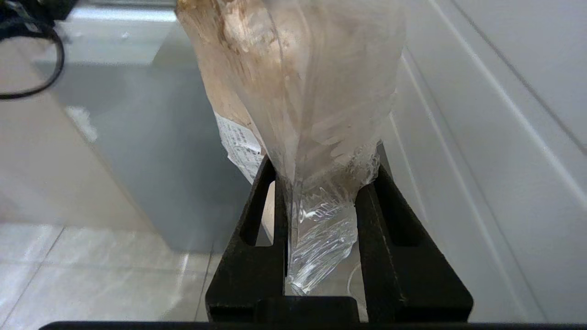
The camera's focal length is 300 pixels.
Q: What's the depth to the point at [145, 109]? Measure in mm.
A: Approx. 579 millimetres
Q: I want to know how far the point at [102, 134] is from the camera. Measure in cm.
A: Approx. 63.5 centimetres
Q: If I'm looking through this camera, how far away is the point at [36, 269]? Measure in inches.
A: Approx. 41.2 inches
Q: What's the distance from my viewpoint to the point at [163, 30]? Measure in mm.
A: Approx. 531 millimetres
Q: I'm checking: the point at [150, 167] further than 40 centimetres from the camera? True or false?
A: True
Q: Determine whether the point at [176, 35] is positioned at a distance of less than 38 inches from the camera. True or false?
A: True
